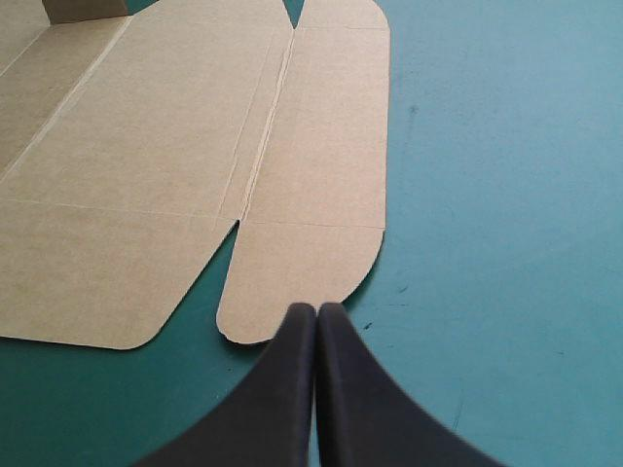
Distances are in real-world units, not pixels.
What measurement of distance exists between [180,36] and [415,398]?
43.0 cm

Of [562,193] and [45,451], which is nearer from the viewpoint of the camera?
[45,451]

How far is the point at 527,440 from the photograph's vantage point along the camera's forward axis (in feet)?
0.759

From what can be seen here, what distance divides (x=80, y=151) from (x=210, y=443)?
37.7 centimetres

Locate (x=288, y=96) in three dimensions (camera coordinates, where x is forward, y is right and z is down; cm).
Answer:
(43.3, -1.9, -10.2)

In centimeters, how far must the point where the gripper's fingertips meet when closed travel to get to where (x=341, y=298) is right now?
16.7

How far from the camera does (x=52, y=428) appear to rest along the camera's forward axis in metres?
0.244

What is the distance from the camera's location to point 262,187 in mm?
355

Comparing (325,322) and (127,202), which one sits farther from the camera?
(127,202)

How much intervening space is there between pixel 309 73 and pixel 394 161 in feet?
0.473

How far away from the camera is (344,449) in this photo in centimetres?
6.3

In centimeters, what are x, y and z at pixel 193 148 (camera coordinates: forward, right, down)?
(38.7, -9.4, -5.0)

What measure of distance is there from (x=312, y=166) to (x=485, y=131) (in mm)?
143

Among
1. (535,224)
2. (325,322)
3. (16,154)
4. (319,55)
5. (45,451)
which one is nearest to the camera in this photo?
(325,322)

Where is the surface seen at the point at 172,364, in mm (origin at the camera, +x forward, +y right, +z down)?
(264, -75, 84)

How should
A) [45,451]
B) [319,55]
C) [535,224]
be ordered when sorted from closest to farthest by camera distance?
1. [45,451]
2. [535,224]
3. [319,55]

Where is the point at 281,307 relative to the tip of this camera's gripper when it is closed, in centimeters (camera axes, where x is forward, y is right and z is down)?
(16.2, -1.8, 2.5)

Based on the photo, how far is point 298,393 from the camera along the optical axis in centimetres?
7.9

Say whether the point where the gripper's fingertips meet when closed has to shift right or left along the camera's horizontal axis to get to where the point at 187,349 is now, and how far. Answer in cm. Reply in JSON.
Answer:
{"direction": "left", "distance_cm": 7.0}

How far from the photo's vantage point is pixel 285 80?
45.1 cm

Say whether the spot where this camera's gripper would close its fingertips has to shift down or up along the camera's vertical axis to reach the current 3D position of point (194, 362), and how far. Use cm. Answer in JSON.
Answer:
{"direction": "down", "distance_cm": 5.1}

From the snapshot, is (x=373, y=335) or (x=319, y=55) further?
(x=319, y=55)

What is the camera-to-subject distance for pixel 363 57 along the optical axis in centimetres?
47.2

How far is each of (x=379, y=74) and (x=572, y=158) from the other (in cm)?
18.1

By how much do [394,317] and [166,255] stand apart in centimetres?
15.0

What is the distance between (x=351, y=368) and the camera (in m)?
0.087

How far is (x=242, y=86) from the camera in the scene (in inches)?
17.57
